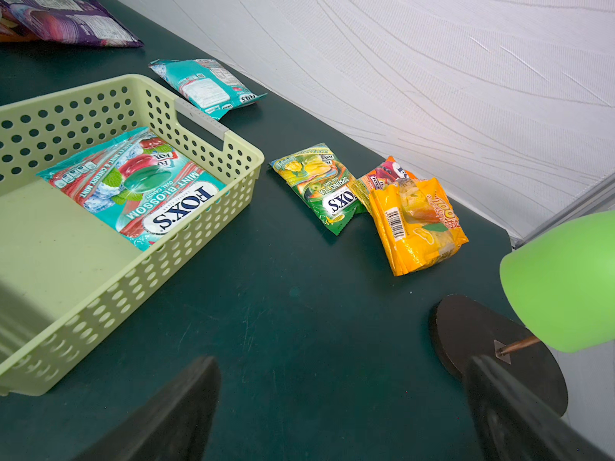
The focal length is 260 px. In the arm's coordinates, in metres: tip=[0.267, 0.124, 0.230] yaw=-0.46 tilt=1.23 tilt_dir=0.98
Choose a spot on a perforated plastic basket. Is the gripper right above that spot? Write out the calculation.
Perforated plastic basket: at (57, 279)
Spot straight below the gripper: (256, 437)
Offset right in the picture ≈ -0.217 m
Offset up in the picture ≈ 0.104 m
Picture right, in the arm's axes = (cos(yaw), sin(yaw)) = (cos(-0.46), sin(-0.46)) = (0.896, -0.444)
Picture up, in the arm's axes = (-sin(yaw), cos(yaw)) = (0.444, 0.896)
Move = offset right × picture right + offset up × picture up = -0.217 × (0.896, -0.444) + 0.104 × (0.444, 0.896) = (-0.148, 0.190) m
New position = tip + move = (0.267, 0.124) + (-0.148, 0.190) = (0.119, 0.314) m
Distance to move = √((-0.148)² + 0.190²) = 0.241 m
Lined up (within 0.02 m)? 0.241 ≥ 0.02, so no
